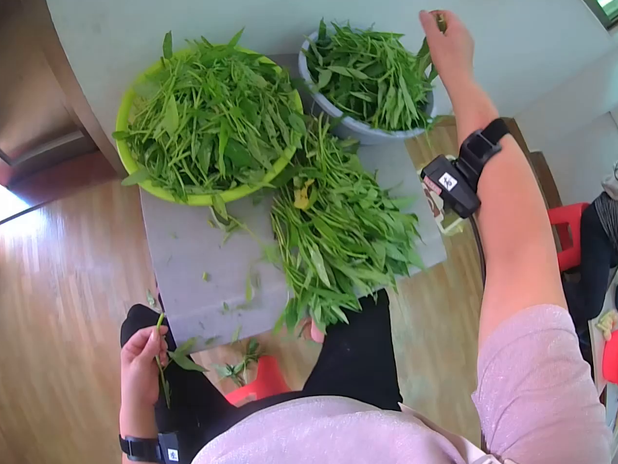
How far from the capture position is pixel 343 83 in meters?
0.476

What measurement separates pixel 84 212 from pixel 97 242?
0.122 meters

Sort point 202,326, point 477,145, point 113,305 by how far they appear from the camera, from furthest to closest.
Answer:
1. point 113,305
2. point 202,326
3. point 477,145

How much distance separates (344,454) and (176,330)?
1.130 ft

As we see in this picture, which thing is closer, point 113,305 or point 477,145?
point 477,145

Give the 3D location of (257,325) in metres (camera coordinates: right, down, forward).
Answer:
(-0.087, 0.154, 0.478)

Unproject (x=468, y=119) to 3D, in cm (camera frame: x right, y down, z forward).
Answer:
(17.1, -12.3, 27.6)

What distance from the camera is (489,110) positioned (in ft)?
0.867

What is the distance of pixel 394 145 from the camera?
64.2cm

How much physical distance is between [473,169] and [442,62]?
0.458 feet

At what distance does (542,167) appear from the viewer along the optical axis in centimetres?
152.3

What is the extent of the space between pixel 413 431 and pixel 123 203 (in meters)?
1.048

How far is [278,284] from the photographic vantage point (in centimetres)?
51.4

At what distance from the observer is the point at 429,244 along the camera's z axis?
0.603 metres

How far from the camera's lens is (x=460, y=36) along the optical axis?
0.900 ft

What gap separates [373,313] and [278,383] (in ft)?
1.404

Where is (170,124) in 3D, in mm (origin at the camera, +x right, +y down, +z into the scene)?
(-181, -135, 339)

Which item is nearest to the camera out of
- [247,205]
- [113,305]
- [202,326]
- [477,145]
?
[477,145]

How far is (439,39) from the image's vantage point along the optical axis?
11.24 inches

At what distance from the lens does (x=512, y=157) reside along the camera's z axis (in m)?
0.241

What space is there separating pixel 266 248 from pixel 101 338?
0.683m
